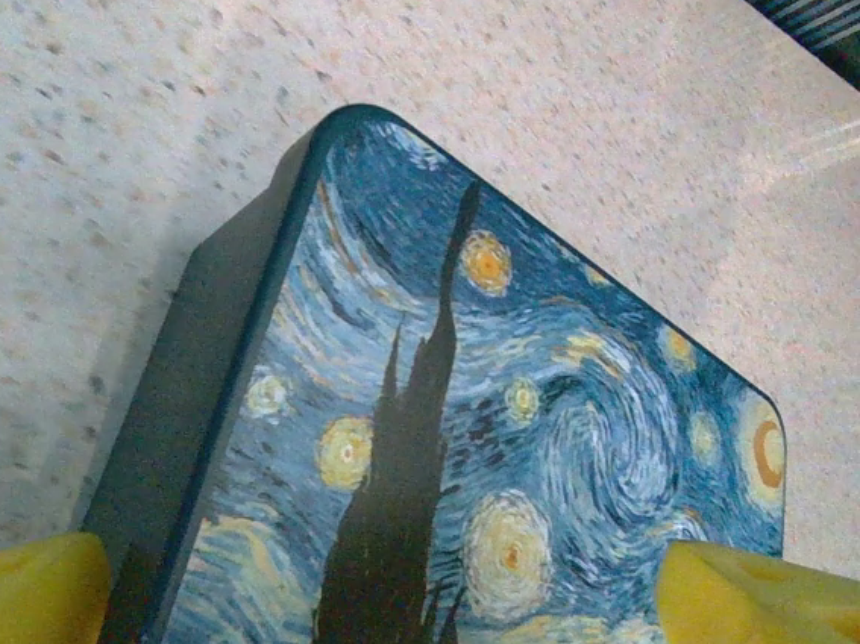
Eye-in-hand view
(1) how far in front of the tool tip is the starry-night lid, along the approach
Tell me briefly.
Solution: 2 centimeters.
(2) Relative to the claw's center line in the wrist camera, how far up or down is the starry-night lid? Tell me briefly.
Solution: Should be 1 centimeter up.
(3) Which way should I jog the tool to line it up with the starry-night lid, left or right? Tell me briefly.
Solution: Right for the starry-night lid.
